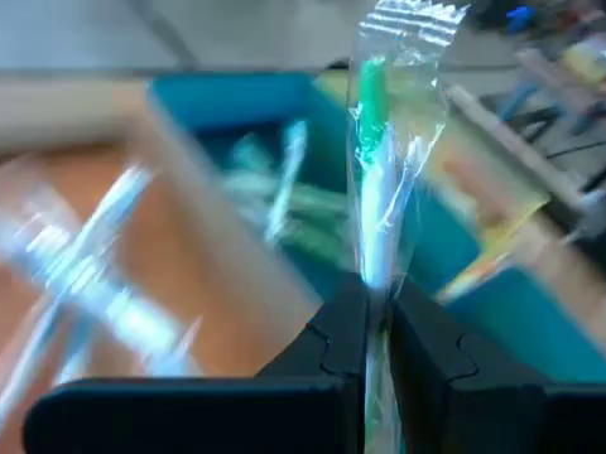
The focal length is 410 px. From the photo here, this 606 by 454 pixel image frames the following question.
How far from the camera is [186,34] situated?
2342mm

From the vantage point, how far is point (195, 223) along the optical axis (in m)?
0.296

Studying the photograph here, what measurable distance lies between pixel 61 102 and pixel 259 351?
0.712ft

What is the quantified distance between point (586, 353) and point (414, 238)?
17.3 cm

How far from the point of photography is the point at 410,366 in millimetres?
72

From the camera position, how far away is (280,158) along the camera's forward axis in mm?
406

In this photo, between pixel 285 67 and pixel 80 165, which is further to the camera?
pixel 285 67

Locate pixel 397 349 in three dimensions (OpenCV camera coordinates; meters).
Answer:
(0.019, 0.025, 0.082)

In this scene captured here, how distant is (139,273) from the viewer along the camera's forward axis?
0.283m

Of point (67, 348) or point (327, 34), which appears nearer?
point (67, 348)

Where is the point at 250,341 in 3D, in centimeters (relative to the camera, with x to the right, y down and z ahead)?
(-3.5, 7.7, 27.9)

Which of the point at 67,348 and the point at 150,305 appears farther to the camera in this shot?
the point at 150,305

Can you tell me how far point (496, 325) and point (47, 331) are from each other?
1.150 ft

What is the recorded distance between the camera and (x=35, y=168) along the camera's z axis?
0.981 ft

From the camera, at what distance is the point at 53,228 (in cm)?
25.8

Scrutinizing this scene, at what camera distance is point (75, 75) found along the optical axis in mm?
1753

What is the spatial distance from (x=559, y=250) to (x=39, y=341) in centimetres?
57.9

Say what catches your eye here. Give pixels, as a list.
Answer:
- green-and-white wrapped toothbrush [371, 150]
